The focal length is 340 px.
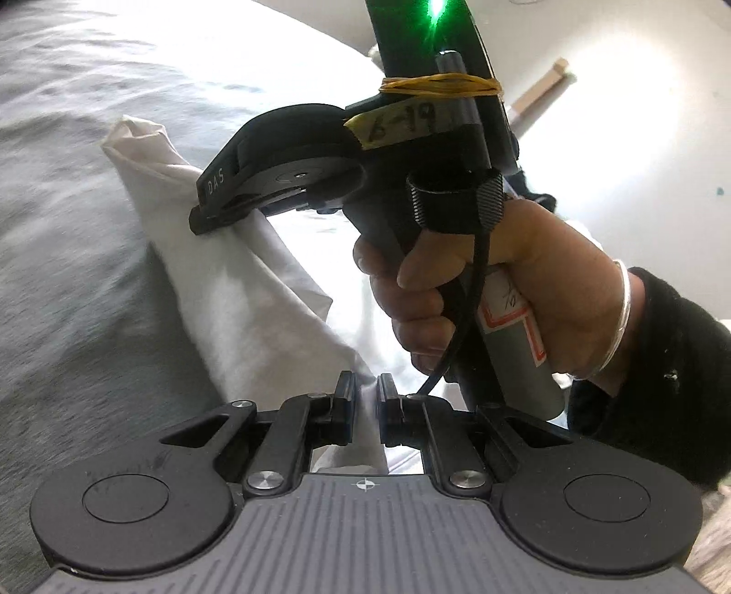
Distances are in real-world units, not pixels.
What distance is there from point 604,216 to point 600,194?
0.411ft

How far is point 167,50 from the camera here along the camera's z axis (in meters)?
0.399

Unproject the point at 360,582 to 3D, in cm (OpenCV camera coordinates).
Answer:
(-0.1, 4.2, 3.7)

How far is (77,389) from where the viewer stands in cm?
14.6

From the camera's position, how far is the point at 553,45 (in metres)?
1.453

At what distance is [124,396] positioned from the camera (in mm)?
166

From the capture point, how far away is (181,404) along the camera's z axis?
18.9cm

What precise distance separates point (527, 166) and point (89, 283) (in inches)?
82.62

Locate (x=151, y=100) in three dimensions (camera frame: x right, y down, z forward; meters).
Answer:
(-0.271, -0.252, 0.319)

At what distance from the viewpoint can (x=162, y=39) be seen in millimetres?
411

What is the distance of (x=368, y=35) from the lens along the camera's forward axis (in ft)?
5.726

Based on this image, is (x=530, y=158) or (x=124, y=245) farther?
(x=530, y=158)

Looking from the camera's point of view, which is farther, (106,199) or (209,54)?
(209,54)

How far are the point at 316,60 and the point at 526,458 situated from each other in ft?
3.608

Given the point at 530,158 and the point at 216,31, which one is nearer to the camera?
the point at 216,31

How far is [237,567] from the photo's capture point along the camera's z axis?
1.48 inches

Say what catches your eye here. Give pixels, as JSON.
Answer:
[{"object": "yellow tape tag", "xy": [402, 126]}]

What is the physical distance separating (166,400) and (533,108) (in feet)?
7.240
